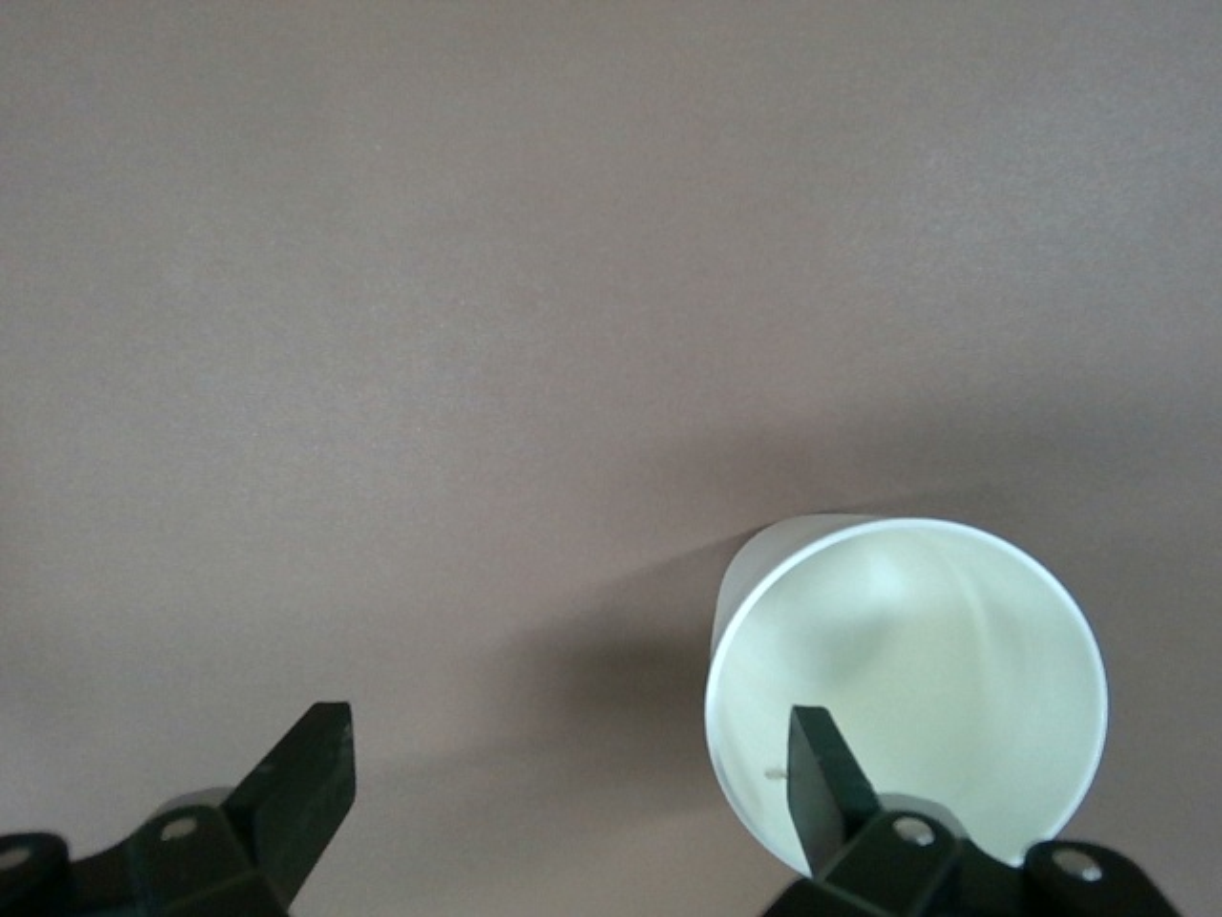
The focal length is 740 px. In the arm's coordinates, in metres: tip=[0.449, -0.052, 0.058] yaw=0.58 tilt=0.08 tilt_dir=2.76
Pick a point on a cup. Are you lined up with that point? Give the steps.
Cup: pixel (951, 660)
Spot straight below the gripper: (593, 662)
Error right in the image ~ 0.101 m
Error up in the image ~ 0.006 m
Image right, in the arm's axes = (cos(yaw), sin(yaw)) = (cos(0.58), sin(0.58)) = (0.836, 0.548)
Image up, in the arm's axes = (-sin(yaw), cos(yaw)) = (-0.548, 0.836)
Move = error right * image right + error up * image up = 0.101 * (0.836, 0.548) + 0.006 * (-0.548, 0.836) = (0.081, 0.060) m
Goal = tip + move = (0.449, -0.052) + (0.081, 0.060) = (0.530, 0.008) m
Distance to move = sqrt(0.081**2 + 0.060**2) = 0.101 m
Lined up (within 0.02 m)? 0.101 >= 0.02, so no
